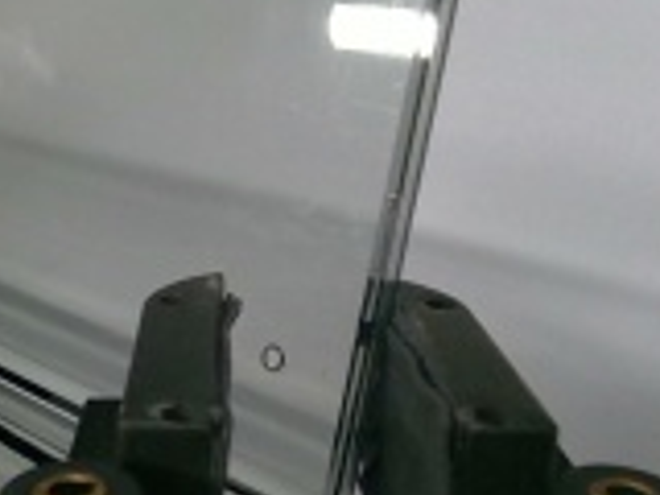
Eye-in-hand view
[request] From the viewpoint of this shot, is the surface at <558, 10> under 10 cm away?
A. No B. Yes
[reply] A
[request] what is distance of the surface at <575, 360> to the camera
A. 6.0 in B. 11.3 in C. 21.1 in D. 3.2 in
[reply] A
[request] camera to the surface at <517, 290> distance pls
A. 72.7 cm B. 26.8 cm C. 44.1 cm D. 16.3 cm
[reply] D
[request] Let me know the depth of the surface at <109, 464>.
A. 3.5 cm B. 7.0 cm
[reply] B
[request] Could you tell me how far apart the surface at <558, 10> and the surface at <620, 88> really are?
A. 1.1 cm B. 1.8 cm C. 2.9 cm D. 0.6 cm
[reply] C
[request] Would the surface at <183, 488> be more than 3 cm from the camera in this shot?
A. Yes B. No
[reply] A
